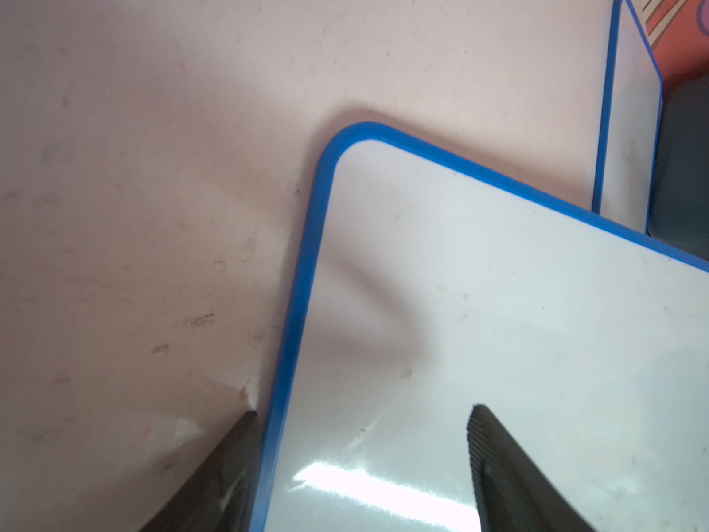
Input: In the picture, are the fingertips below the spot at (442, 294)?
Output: Yes.
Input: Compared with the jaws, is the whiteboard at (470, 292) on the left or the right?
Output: Right, I think.
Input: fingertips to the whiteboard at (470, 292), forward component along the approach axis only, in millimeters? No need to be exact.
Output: 49 millimeters in the pointing direction.
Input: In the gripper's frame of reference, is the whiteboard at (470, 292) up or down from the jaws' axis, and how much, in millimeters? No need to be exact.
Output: I'd say 17 millimeters up.
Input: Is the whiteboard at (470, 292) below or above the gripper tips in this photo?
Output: In the photo, the whiteboard at (470, 292) is above the gripper tips.
